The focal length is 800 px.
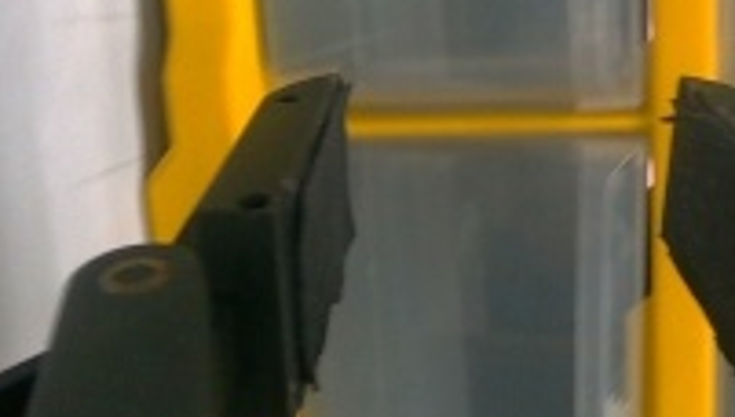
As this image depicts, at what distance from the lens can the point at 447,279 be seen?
7.05 inches

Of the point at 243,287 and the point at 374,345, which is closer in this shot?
the point at 243,287

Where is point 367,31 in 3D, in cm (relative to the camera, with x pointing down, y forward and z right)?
(-3.8, 16.9, 0.0)

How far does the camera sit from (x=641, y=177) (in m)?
0.153

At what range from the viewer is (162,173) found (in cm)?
17.7

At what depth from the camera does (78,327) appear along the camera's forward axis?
0.068m

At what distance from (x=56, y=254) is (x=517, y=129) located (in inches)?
3.60

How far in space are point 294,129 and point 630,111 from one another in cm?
8.3

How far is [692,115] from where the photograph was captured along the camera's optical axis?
0.095 metres

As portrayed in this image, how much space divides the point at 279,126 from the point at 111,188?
0.086 m

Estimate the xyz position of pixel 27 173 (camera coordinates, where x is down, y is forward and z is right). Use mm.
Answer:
(-7, 147, -60)

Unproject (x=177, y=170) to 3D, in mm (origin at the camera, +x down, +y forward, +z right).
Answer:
(-9, 176, -40)

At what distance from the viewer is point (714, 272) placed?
0.091m

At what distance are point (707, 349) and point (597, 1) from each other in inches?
2.90

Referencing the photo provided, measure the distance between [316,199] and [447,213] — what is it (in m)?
0.090

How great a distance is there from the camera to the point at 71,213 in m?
0.159

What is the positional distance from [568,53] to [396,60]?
0.037 metres

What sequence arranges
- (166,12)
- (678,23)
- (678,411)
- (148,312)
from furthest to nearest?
(166,12)
(678,411)
(678,23)
(148,312)

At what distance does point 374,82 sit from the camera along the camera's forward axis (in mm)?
172

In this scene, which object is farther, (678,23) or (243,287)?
(678,23)

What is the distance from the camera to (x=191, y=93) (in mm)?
171

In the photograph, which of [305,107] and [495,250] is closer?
[305,107]

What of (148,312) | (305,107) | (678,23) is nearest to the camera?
(148,312)
